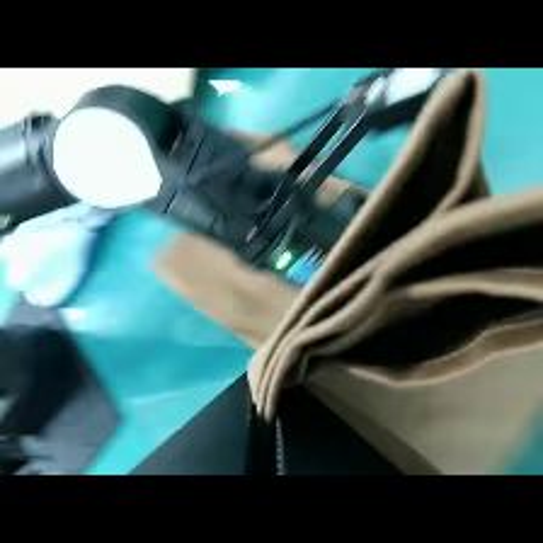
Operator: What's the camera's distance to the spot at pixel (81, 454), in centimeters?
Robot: 70 centimeters
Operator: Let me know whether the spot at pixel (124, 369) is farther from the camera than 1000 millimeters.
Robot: No
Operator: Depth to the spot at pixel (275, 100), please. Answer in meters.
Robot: 0.57 meters
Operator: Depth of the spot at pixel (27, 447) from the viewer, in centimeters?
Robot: 73 centimeters
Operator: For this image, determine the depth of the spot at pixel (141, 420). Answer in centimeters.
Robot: 65 centimeters
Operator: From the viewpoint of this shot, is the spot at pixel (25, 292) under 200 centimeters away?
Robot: Yes
